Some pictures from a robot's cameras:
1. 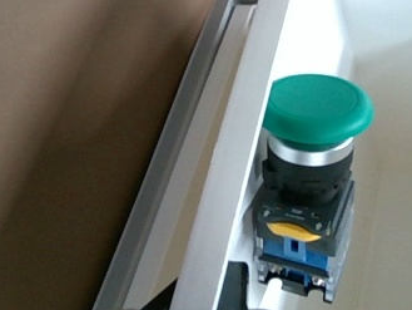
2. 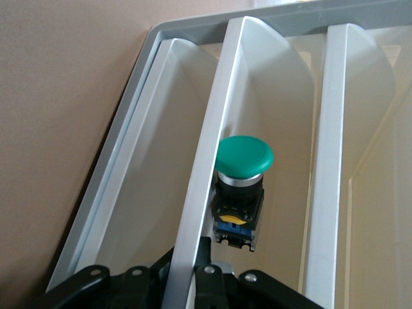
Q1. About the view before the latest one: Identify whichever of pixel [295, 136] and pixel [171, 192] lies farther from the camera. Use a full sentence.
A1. Comparing how far pixel [295, 136] and pixel [171, 192] are from the camera, the farther is pixel [171, 192].

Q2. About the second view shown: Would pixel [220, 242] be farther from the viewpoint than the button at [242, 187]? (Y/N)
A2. Y

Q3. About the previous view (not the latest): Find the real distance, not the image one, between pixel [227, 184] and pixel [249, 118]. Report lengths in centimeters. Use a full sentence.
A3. distance from pixel [227, 184] to pixel [249, 118] is roughly 2.1 centimetres

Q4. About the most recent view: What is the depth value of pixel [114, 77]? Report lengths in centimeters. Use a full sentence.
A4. Pixel [114, 77] appears at a camera distance of 19.0 centimetres.

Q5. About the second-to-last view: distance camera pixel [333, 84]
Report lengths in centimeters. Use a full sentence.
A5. Pixel [333, 84] lies at roughly 15.8 centimetres from the camera.

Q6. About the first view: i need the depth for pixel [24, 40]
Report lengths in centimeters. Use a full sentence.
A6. The depth at pixel [24, 40] is 17.7 centimetres.

